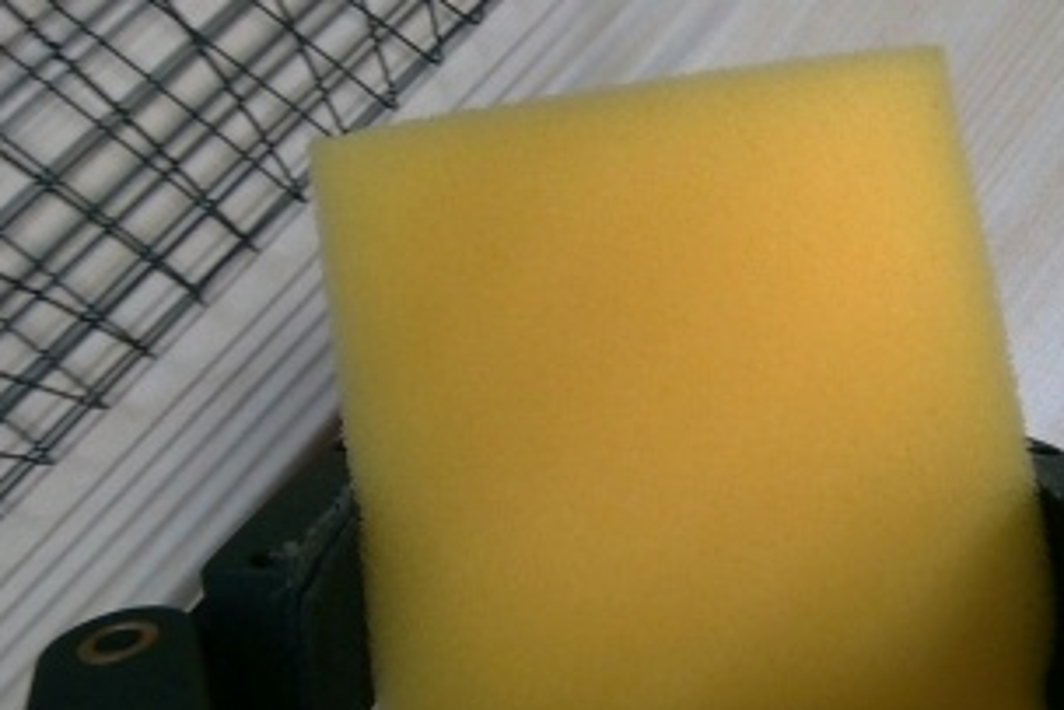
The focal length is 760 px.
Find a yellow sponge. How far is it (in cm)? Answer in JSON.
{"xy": [680, 473], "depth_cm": 7.5}
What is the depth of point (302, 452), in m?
0.14
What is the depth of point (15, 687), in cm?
13.3
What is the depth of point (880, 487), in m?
0.08
